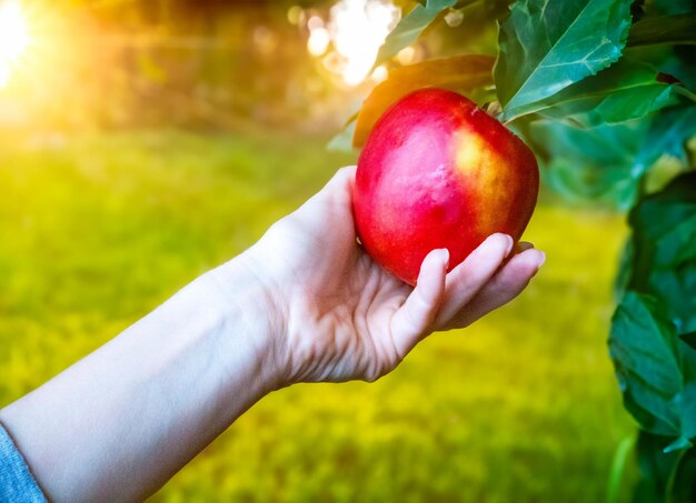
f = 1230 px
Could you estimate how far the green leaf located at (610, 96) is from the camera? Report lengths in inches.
19.7 in
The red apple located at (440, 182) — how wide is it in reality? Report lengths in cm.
8.1 cm
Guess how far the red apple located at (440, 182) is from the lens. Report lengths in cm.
53.4 cm
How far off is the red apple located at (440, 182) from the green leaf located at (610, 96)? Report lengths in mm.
82 mm
